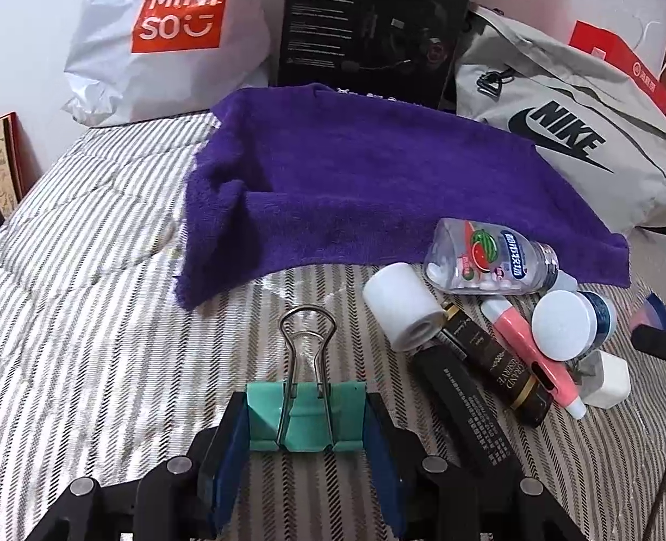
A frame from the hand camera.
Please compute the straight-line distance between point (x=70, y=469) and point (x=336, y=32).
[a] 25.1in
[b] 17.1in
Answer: b
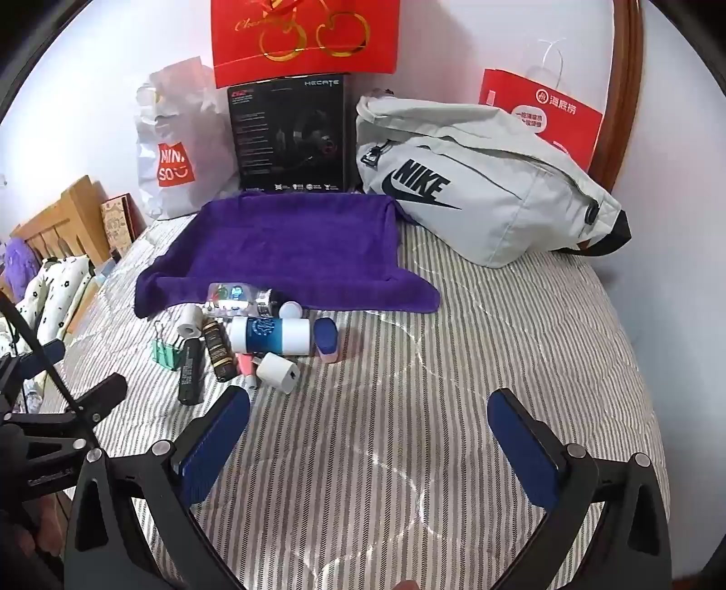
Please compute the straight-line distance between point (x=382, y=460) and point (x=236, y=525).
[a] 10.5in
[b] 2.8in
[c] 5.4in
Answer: c
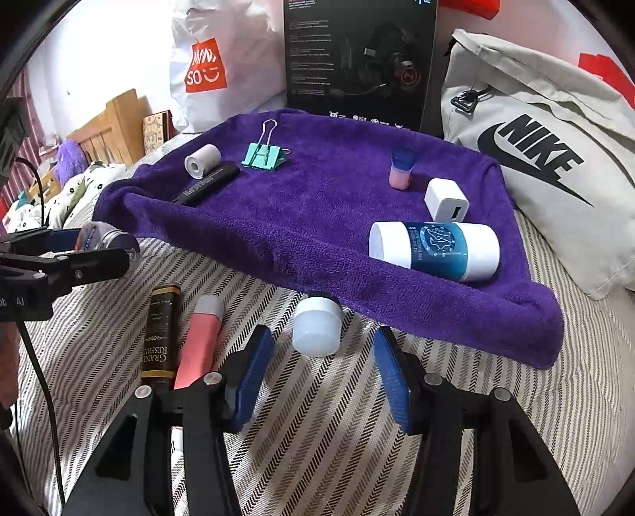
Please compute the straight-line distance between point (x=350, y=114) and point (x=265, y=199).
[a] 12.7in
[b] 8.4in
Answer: b
